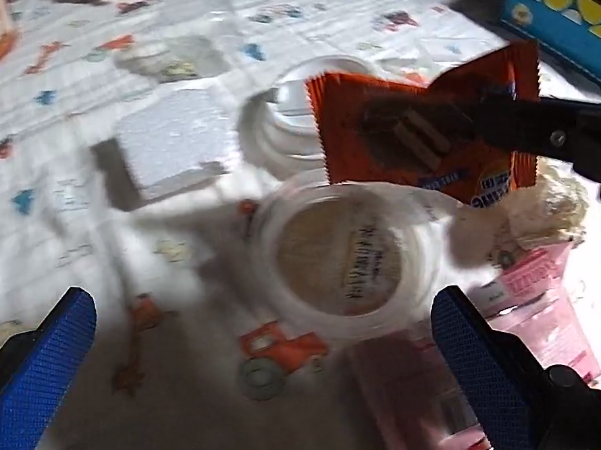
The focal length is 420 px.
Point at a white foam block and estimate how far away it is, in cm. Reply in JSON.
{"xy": [174, 147], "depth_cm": 22.8}
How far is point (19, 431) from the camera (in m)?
0.064
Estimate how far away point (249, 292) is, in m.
0.200
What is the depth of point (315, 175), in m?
0.247
